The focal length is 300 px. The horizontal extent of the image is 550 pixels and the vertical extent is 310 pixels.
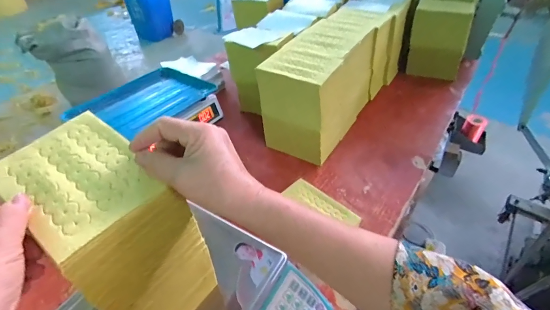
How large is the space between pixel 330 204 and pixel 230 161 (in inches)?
14.97

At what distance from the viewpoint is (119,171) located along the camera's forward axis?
0.976 ft

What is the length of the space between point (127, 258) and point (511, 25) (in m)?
1.716

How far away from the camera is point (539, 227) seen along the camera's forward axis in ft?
4.571

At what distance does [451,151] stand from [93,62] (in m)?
2.446

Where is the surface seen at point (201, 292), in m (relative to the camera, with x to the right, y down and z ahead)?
(-0.097, 0.182, 0.399)

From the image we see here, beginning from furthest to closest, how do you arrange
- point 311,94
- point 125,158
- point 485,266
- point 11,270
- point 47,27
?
point 47,27 → point 485,266 → point 311,94 → point 125,158 → point 11,270

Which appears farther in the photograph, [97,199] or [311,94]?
[311,94]

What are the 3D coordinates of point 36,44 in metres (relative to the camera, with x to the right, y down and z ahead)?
(-1.528, -0.709, 1.929)

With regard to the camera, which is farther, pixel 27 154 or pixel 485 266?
pixel 485 266

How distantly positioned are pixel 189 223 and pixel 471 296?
27.9 cm

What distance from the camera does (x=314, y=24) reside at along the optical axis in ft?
2.735

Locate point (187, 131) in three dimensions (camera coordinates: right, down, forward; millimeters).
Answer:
(-81, -21, 279)

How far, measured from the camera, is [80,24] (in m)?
2.015

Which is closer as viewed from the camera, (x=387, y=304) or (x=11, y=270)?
(x=11, y=270)

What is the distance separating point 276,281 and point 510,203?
1.528 m

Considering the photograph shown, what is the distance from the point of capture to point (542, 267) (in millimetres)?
1041

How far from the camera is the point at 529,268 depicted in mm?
1049

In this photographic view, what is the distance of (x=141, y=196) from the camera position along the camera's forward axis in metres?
0.278

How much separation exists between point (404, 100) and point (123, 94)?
80.9 centimetres

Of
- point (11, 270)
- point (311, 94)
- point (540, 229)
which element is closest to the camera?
point (11, 270)

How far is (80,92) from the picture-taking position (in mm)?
2208

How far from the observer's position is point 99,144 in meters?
0.322
